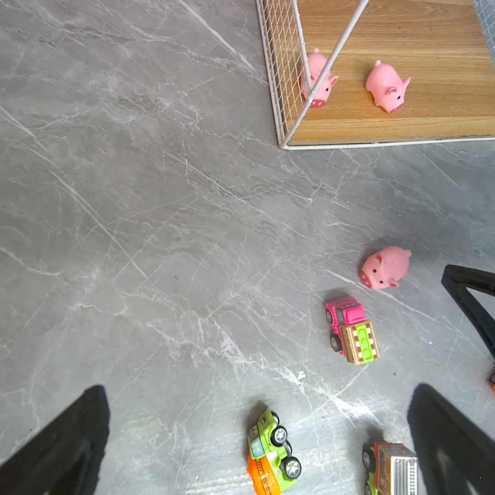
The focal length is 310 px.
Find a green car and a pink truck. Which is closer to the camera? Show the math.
Green car: at (274, 468), depth: about 23.1 cm
Pink truck: at (354, 341), depth: about 25.8 cm
Comparison: 23.1 < 25.8
Closer: green car
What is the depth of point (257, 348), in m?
0.272
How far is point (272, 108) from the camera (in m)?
0.327
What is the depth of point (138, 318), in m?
0.257
